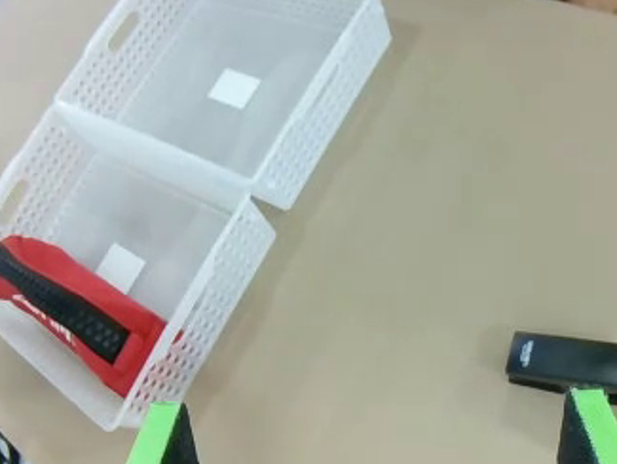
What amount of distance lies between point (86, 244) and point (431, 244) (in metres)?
0.353

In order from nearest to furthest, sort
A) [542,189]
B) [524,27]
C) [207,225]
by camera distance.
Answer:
[542,189]
[524,27]
[207,225]

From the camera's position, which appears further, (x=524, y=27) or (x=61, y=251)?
(x=61, y=251)

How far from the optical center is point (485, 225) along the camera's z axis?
0.512 m

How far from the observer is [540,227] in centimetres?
49.3

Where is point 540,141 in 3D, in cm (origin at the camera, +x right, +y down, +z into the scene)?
(18.2, -7.1, 52.0)

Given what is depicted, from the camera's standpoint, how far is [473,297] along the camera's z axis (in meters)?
0.494

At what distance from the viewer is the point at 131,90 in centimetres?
73.4

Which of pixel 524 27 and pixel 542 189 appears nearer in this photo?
pixel 542 189

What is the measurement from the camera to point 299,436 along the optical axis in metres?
0.507

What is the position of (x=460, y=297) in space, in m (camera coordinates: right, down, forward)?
(0.111, 0.049, 0.499)

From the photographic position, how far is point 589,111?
20.16 inches

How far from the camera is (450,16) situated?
60.5 cm

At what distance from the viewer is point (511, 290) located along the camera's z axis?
48.5cm

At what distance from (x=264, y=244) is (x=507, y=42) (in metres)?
0.273

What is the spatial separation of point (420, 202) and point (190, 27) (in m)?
0.363

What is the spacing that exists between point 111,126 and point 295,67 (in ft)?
0.605

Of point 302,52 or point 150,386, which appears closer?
point 150,386

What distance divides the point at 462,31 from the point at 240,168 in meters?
0.238

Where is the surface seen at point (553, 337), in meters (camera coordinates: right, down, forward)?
(0.155, 0.068, 0.416)

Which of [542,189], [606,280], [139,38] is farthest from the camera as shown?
[139,38]

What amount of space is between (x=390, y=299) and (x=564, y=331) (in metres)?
0.135

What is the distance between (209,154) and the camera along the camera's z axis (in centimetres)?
65.4
